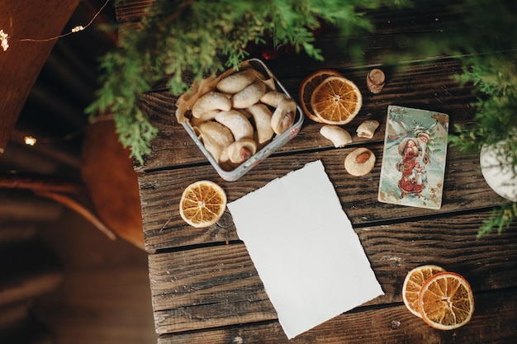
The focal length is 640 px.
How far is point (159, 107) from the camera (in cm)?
89.2
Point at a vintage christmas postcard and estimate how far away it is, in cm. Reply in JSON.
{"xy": [414, 157], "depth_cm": 88.4}
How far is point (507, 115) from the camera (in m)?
0.757
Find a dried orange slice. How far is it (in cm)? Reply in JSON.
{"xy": [446, 301], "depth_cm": 83.4}
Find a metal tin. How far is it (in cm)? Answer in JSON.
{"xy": [264, 149], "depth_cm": 82.0}
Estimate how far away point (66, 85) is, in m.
1.121
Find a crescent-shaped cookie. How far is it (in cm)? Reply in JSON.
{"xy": [215, 139], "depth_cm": 80.8}
